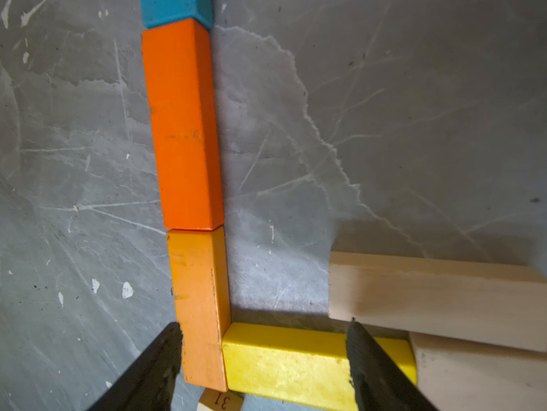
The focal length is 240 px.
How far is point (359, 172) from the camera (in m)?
0.108
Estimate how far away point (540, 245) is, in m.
0.093
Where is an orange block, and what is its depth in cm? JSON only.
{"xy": [177, 54], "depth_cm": 10.9}
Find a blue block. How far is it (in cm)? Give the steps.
Pixel: (170, 4)
Opposite edges: (141, 7), (212, 7)
Size in pixels = 212 − 141 = 71 px
Physical size ≈ 3.2 cm
Depth = focal length × physical size ÷ size in pixels = 240 × 3.2 ÷ 71 = 10.8 cm
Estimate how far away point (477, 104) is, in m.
0.091
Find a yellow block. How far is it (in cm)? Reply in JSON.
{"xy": [285, 364], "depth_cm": 11.8}
